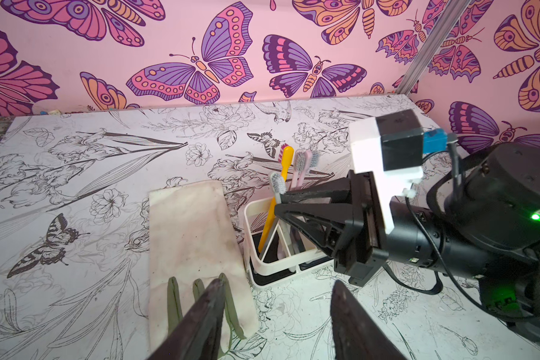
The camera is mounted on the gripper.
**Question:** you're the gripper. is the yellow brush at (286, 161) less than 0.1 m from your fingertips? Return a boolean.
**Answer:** false

